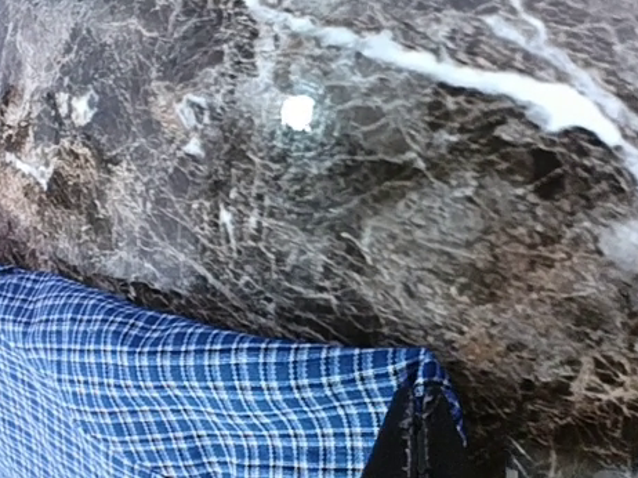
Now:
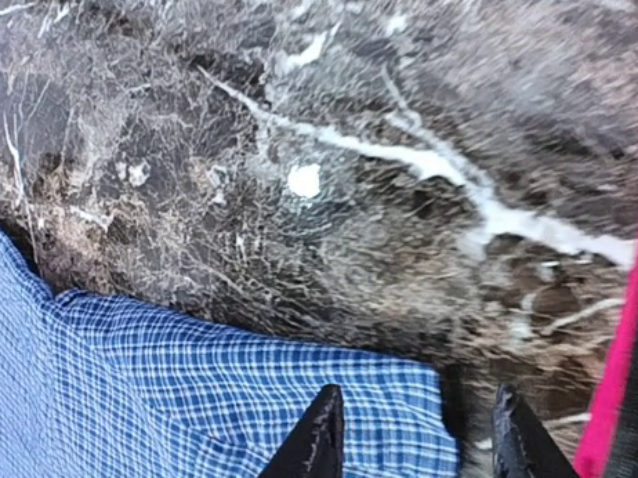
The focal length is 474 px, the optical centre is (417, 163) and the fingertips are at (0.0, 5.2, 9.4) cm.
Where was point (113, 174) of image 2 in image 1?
[53, 109]
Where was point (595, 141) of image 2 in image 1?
out of view
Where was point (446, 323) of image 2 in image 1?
[569, 367]
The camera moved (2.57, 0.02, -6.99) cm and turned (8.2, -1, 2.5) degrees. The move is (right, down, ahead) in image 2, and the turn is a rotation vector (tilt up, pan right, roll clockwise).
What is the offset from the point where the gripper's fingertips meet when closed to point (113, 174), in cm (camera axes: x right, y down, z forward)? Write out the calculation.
In image 1: (53, 109)
Lens distortion: too large to triangulate
Estimated depth: about 21.1 cm
Right of the camera: about -15.7 cm
Down from the camera: about 0.6 cm
Offset = (right, down, depth) - fingertips = (-15.7, 0.6, 21.1) - (0.0, 5.2, 9.4) = (-15.7, -4.6, 11.7) cm
Between the fingers? no
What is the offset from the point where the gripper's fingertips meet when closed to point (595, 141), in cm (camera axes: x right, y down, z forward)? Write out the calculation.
In image 1: out of view, so can't triangulate
Estimated depth: about 14.4 cm
Right of the camera: about 5.7 cm
Down from the camera: about -0.7 cm
Offset = (right, down, depth) - fingertips = (5.7, -0.7, 14.4) - (0.0, 5.2, 9.4) = (5.7, -5.9, 5.0) cm
Between the fingers? no
